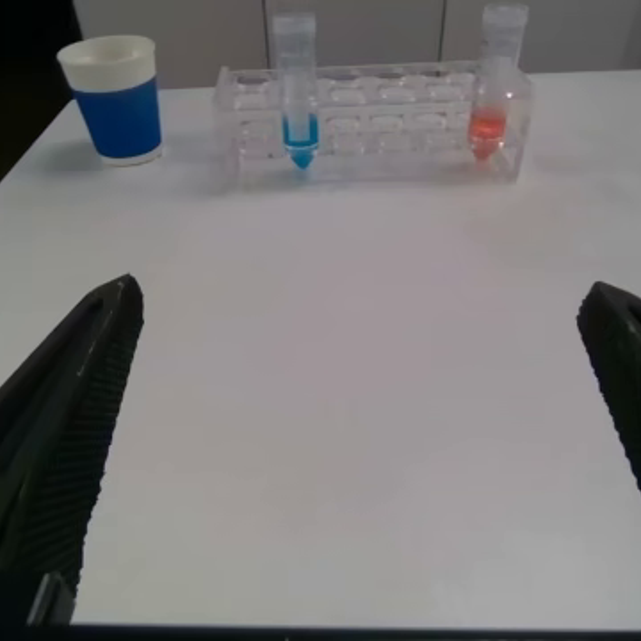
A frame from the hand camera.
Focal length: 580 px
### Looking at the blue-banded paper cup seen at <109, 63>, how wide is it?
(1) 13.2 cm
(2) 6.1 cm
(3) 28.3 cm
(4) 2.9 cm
(2)

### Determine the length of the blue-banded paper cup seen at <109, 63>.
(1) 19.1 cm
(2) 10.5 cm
(2)

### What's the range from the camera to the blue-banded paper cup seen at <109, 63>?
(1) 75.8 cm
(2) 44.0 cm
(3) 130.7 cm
(2)

